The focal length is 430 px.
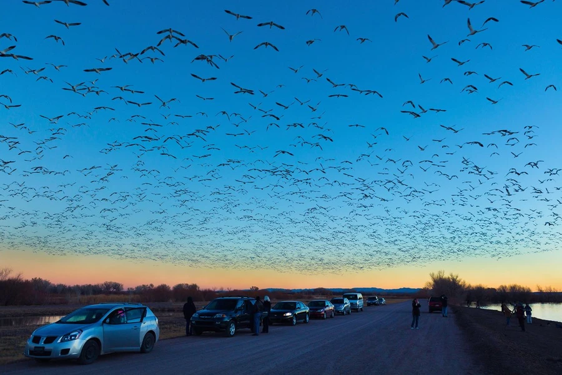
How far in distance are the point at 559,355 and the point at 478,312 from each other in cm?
3960

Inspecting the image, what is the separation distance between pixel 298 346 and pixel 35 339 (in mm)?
9441

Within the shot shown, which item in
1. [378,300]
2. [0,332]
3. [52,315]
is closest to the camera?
[0,332]

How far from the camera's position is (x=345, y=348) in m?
16.8

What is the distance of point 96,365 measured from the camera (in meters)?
12.7

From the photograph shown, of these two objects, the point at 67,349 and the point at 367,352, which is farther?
the point at 367,352

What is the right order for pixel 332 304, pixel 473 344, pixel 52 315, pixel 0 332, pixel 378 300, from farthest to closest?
pixel 378 300 > pixel 52 315 > pixel 332 304 > pixel 0 332 > pixel 473 344

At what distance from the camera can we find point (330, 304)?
4012cm

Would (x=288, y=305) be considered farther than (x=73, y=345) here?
Yes

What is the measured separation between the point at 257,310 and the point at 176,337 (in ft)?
14.1

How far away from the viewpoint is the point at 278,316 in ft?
100

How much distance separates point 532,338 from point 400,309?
3481 cm

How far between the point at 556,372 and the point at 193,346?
41.0 ft

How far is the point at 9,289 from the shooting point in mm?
77500

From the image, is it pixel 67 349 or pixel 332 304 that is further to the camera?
pixel 332 304

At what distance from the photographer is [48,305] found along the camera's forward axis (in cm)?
7375

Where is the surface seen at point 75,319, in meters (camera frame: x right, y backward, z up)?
(-6.69, -14.03, -4.27)

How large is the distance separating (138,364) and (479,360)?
10.8m

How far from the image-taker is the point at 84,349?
1284 centimetres

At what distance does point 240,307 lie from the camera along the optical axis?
22844mm

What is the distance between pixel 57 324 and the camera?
44.4ft

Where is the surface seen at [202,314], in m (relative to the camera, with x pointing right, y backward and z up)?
(-3.95, -21.73, -6.40)

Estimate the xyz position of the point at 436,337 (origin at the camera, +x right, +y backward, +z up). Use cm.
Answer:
(771, -2144, -746)
